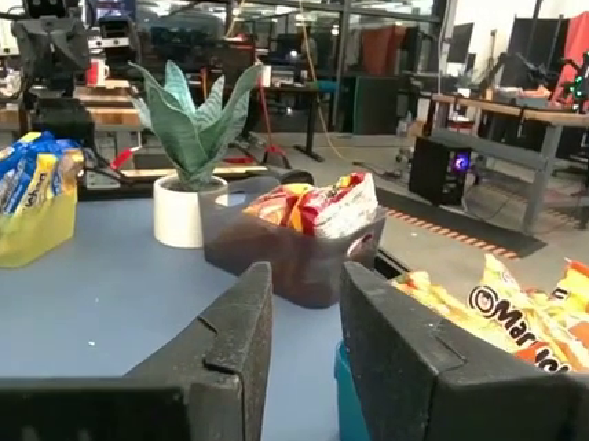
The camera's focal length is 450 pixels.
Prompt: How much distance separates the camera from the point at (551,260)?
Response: 2723 mm

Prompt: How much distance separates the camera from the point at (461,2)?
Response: 4528 mm

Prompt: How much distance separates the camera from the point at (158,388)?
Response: 36 mm

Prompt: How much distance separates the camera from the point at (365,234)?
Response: 478 mm

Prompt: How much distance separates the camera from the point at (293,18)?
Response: 4721 mm

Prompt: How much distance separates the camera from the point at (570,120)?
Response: 2858 mm

